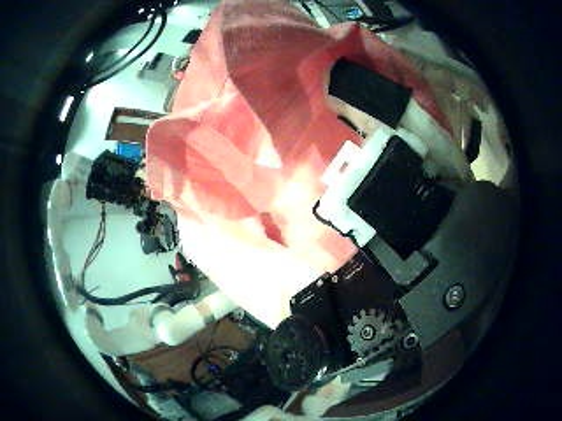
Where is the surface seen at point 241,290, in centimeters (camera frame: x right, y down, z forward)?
(-10.5, 25.1, 34.9)

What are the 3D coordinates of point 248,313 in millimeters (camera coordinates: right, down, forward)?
(-108, 409, 414)

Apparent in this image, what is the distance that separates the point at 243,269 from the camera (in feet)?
1.09

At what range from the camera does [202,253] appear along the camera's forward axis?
0.47 metres

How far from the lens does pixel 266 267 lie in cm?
28.7

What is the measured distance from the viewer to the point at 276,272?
10.67 inches

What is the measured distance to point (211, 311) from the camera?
339 mm

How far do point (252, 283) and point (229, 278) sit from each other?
107mm

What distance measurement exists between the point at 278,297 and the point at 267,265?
0.277 ft

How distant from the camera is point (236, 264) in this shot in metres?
0.35

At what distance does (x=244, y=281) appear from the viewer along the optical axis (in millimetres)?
335

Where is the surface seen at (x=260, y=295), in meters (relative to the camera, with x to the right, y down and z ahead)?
(-0.041, 0.233, 0.305)

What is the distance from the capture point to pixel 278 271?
0.27m

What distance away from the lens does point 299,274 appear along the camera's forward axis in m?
0.24

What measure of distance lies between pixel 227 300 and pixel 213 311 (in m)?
0.07
